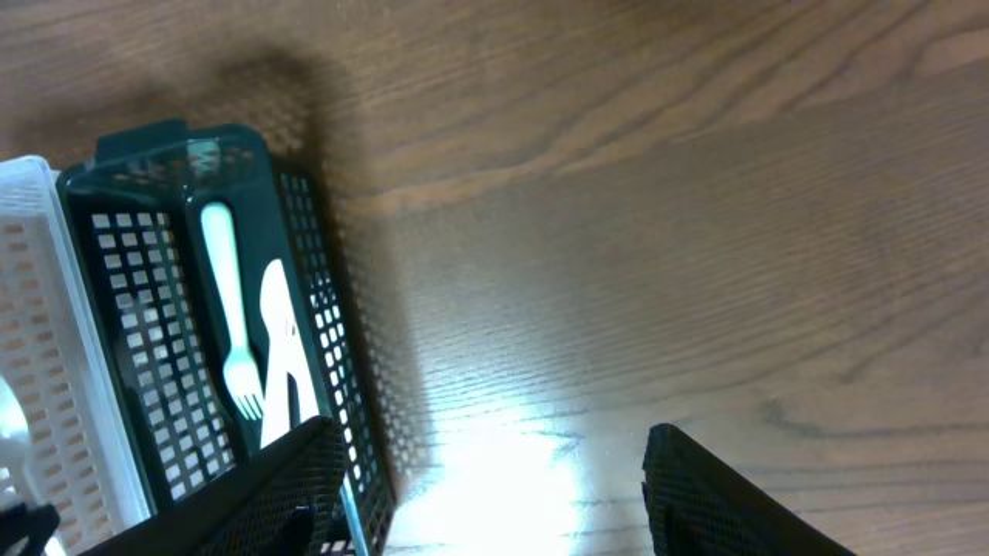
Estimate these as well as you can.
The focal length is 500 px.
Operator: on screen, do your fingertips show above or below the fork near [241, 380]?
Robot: The fingertips appear below the fork near [241, 380] in the photo.
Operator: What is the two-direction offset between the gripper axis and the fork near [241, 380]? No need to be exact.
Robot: It's 177 millimetres to the left and 143 millimetres down in the gripper's frame.
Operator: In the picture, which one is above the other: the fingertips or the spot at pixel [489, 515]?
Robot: In the picture, the fingertips are above the spot at pixel [489, 515].
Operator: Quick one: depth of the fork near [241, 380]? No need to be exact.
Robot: About 353 millimetres.
